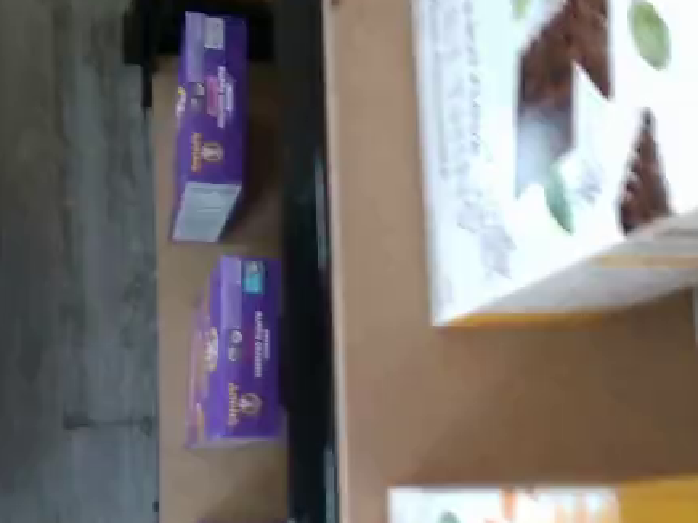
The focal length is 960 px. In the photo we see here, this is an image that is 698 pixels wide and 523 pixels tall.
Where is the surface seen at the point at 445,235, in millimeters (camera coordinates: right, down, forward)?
(28, -8, 284)

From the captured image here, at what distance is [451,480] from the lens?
285 millimetres

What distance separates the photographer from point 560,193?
21.3 centimetres

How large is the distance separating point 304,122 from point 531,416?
126mm

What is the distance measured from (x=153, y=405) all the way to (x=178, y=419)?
3.00 inches

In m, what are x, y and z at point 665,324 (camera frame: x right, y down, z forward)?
(0.105, 0.021, 0.317)

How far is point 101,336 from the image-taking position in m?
0.995

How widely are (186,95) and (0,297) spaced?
33.6cm

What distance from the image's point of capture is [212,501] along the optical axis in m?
0.913

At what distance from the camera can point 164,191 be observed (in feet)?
3.183

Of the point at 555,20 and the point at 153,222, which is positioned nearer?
the point at 555,20

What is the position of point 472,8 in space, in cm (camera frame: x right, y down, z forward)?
(3.4, -6.9, 26.6)

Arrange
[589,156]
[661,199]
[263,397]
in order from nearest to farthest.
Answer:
[661,199] < [589,156] < [263,397]

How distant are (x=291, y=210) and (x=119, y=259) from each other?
707 mm

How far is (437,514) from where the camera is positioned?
235mm

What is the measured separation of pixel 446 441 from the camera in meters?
0.287

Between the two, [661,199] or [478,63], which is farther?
[478,63]

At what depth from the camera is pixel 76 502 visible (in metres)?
0.952

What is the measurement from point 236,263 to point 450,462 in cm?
48.7

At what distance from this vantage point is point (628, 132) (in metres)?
0.186

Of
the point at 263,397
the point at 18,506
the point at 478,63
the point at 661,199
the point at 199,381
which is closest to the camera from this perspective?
the point at 661,199
